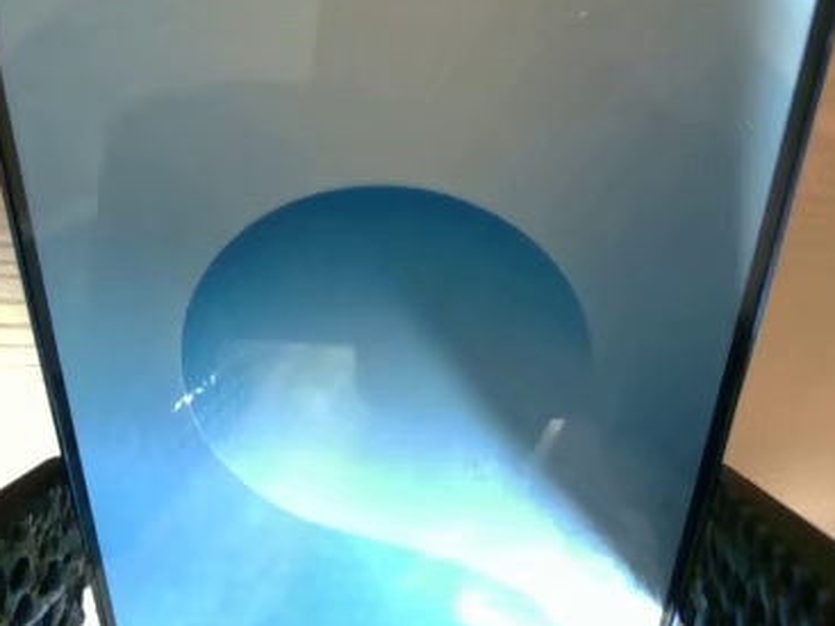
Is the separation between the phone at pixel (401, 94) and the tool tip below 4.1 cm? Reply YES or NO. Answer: NO
